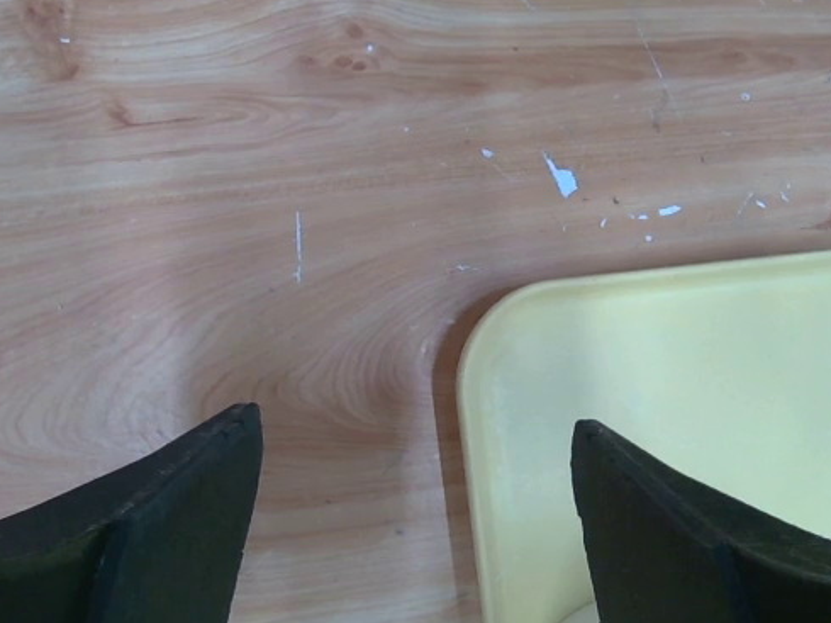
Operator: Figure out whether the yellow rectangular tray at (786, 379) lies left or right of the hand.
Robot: Right
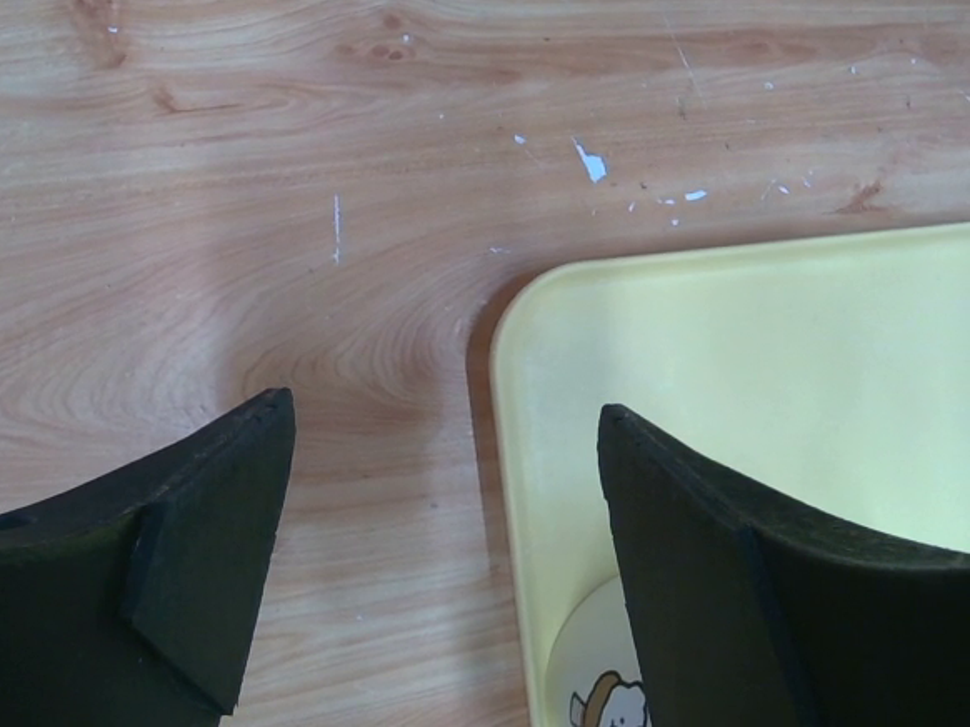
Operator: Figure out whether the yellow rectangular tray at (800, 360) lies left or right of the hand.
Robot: Right
